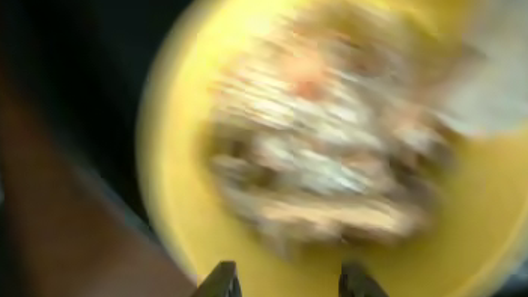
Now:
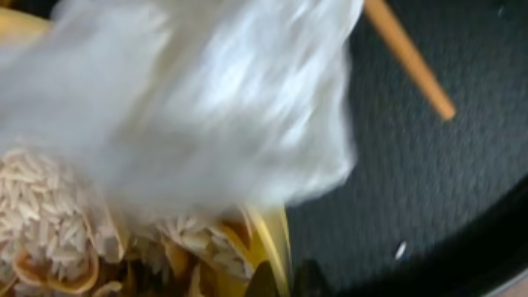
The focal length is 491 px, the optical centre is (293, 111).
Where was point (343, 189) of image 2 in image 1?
hidden
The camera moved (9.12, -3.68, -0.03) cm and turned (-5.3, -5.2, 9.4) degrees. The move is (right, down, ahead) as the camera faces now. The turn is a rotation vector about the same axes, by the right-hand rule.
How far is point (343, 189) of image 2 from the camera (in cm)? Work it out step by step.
Match in image 1: hidden, so can't triangulate
Depth ≈ 19.3 cm
